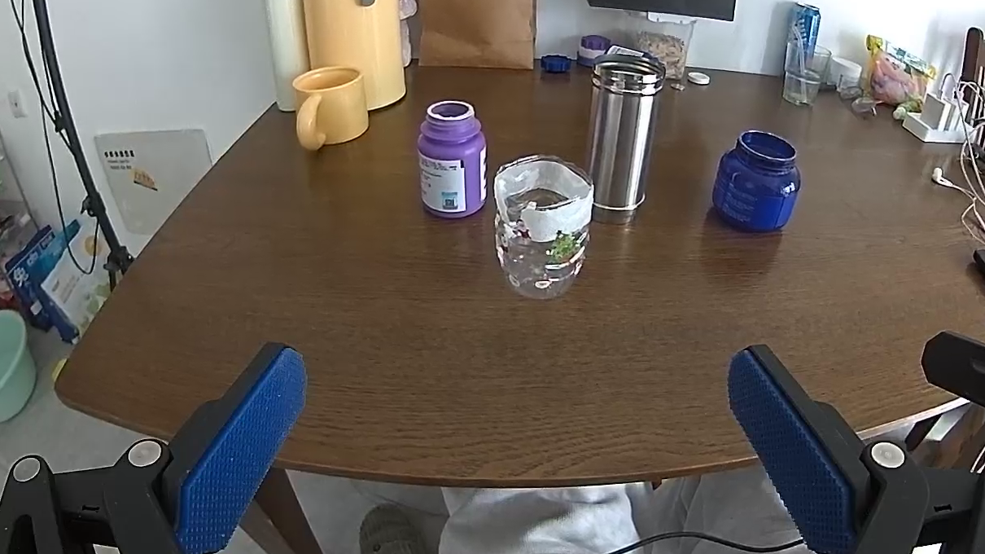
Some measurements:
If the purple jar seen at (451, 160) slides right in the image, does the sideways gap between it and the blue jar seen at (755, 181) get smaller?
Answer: Yes.
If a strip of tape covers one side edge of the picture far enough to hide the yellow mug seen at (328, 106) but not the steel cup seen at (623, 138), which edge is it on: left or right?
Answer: Left.
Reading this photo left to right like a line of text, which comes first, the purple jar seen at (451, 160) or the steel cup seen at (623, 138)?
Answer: The purple jar.
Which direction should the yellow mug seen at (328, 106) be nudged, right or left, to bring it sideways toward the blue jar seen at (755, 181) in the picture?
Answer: Right.
